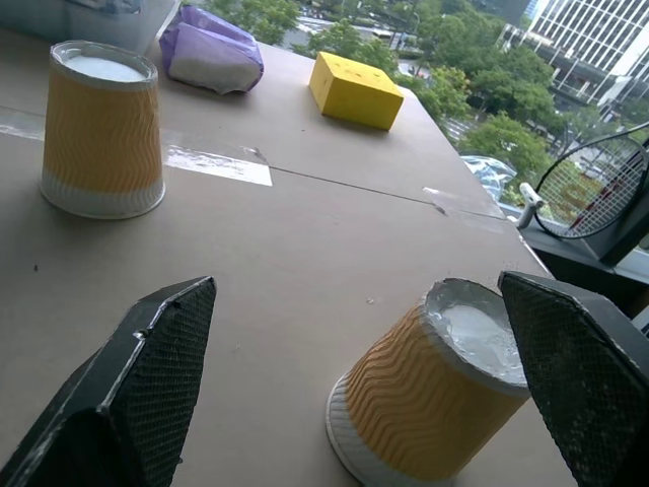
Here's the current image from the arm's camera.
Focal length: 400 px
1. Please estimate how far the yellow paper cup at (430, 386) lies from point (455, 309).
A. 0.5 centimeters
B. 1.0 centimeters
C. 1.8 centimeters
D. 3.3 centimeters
D
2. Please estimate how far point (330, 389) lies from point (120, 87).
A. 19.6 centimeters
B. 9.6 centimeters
A
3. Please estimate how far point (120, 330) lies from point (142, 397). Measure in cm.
1.3 centimeters
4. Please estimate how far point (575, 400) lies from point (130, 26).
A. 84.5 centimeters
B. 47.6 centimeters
B
